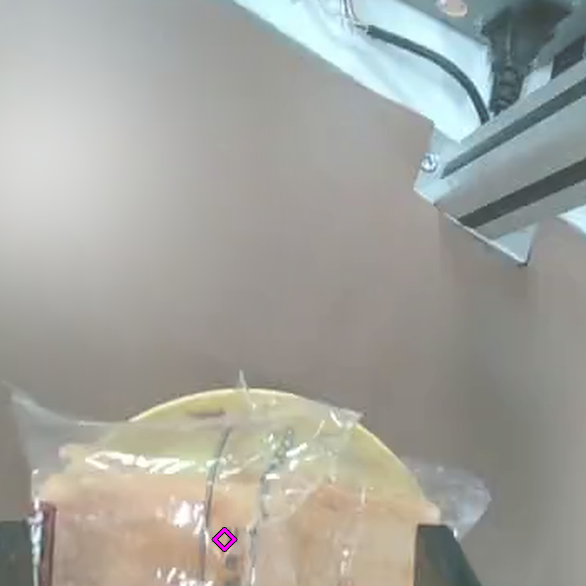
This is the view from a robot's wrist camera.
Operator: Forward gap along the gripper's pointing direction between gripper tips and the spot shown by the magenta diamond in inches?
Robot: 0.9 inches.
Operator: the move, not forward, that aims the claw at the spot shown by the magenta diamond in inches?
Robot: 0.1 inches to the left; 0.5 inches down.
